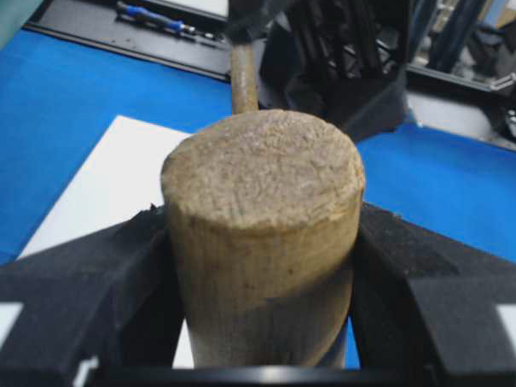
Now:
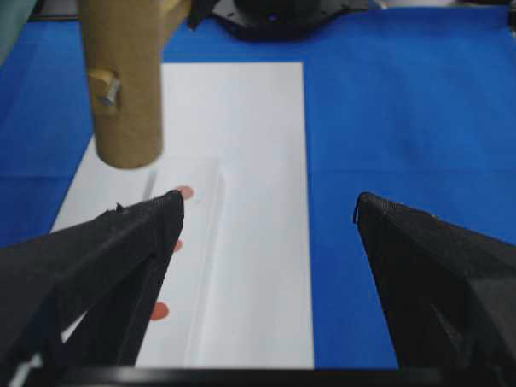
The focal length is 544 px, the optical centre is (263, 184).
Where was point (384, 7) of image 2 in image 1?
[419, 124]
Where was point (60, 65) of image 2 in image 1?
[42, 95]
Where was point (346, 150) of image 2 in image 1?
hidden
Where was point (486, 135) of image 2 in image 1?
hidden
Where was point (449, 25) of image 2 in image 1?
[485, 163]
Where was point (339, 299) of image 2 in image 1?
out of view
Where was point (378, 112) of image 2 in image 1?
hidden
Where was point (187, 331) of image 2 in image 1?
out of view
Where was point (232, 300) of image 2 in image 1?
out of view
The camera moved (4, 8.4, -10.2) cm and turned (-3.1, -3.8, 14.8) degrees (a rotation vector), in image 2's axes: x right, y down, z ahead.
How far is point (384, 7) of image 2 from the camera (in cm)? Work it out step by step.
In image 1: (419, 124)
Lens distortion: small
Without the rotation = (419, 124) rotated by (3.1, 3.8, -14.8) degrees = (435, 49)
Shift in x = 435 - 384 = 51 px
Pixels from centre = 435 - 263 = 172 px
Depth = (focal length × move right - pixels from centre × move ahead) / shift = (544 × 4 - 172 × (-10.2)) / 51 = (2176 - (-1754.4)) / 51 = 3930.4 / 51 = 77.1 cm
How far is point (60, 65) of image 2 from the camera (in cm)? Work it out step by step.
In image 1: (42, 95)
Lens distortion: small
Without the rotation = (42, 95) rotated by (3.1, 3.8, -14.8) degrees = (63, 122)
Shift in y = 122 - 65 = 57 px
Pixels from centre = 122 - 184 = -62 px
Depth = (focal length × move down - pixels from centre × move ahead) / shift = (544 × 8.4 - (-62) × (-10.2)) / 57 = (4569.6 - 632.4) / 57 = 3937.2 / 57 = 69.1 cm
